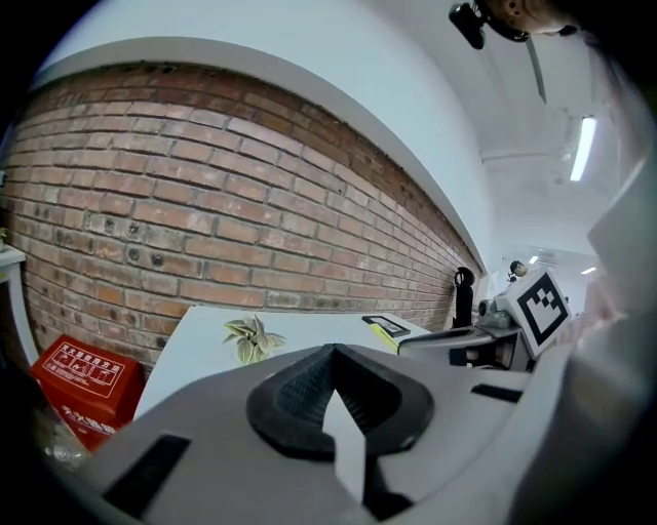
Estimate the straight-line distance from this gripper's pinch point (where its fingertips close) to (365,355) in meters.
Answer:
0.03

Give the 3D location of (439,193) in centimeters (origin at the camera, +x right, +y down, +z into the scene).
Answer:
(58.0, -37.6, 67.7)

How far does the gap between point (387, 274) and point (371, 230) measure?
0.23 metres

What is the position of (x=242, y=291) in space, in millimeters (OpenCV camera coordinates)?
(-242, 77, 394)

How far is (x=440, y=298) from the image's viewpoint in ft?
3.71

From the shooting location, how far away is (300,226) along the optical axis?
0.46 metres

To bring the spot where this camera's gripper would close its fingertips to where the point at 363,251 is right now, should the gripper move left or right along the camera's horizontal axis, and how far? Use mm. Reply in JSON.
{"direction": "right", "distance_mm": 125}

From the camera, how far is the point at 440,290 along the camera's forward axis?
3.610ft

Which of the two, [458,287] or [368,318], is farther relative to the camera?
[458,287]

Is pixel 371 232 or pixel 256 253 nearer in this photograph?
pixel 256 253

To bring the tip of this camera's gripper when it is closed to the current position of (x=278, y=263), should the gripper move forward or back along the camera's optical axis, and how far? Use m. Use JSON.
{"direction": "forward", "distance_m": 0.328}

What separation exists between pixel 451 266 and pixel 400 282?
812mm

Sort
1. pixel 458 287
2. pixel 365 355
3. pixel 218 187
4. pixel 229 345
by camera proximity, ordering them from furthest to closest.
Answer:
1. pixel 458 287
2. pixel 218 187
3. pixel 229 345
4. pixel 365 355

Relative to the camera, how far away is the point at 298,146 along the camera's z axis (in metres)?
0.41

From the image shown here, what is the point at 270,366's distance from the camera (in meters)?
0.07

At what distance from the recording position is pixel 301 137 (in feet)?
1.34

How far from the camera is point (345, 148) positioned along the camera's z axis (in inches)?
19.33

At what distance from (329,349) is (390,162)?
790mm

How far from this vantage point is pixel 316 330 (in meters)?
0.40

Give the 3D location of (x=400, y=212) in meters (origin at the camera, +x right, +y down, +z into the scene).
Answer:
(0.343, -0.249, 0.692)

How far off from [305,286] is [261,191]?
1.030 ft

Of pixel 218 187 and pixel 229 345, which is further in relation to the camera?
pixel 218 187

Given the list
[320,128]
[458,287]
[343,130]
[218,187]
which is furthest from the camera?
[458,287]

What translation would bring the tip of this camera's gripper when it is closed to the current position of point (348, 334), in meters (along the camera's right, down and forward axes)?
(0.045, 0.149, 0.307)

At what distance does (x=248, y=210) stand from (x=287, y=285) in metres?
0.24

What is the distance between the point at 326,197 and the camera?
487 mm

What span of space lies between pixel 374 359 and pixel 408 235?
0.79 m
